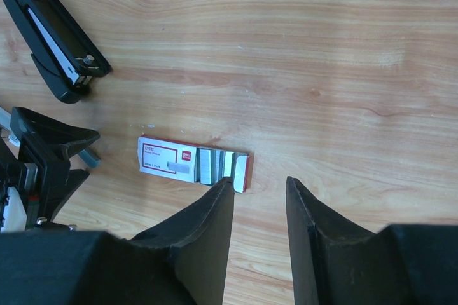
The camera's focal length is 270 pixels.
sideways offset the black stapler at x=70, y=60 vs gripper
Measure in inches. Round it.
7 in left

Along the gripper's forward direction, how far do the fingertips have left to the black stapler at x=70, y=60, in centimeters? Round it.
about 17 cm

